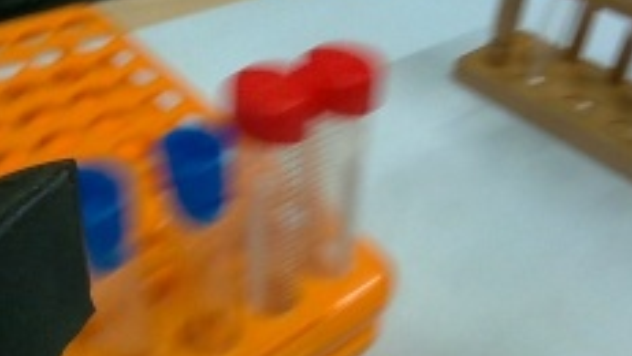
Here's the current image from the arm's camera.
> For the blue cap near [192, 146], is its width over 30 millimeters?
nope
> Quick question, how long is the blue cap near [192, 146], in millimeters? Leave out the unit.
21
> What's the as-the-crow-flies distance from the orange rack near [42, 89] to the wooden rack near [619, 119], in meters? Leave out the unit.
0.290
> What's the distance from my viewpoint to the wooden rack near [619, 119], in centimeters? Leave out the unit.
31.7
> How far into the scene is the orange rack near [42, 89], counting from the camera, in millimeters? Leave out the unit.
264
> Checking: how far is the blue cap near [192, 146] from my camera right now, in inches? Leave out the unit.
5.1
